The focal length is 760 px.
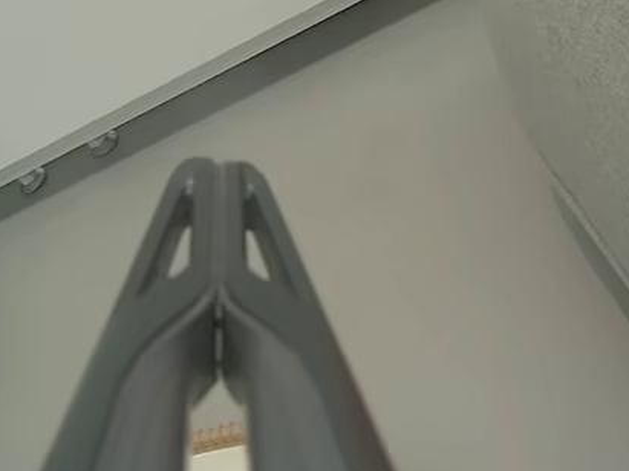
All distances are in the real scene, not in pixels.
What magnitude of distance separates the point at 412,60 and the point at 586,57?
0.43 metres

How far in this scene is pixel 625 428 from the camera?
496 millimetres

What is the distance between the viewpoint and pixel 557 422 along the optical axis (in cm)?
51.2

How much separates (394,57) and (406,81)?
0.04 m

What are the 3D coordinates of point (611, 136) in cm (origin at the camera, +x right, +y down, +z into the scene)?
(11.5, -4.0, 31.2)

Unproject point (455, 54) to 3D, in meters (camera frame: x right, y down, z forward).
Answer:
(0.130, -0.168, 0.707)

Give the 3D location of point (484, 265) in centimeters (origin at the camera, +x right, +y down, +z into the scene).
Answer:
(12.2, 2.0, 58.7)

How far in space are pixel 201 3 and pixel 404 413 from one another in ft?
1.27

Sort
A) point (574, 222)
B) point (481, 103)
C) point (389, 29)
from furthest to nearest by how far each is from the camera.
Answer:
point (389, 29)
point (481, 103)
point (574, 222)

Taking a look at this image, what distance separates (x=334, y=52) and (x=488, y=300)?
32.4cm

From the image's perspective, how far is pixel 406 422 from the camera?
1.797 feet

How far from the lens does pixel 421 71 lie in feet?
2.33

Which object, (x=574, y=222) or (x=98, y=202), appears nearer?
(x=574, y=222)

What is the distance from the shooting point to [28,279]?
0.78 meters

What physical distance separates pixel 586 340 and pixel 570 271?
5.1cm

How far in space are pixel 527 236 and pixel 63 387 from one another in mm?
417

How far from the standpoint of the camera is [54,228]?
80.6 cm

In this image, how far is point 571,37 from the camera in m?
0.31

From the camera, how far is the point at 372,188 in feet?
2.18

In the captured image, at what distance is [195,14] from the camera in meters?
0.68

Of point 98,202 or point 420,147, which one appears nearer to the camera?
point 420,147

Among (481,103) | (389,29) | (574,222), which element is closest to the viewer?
(574,222)
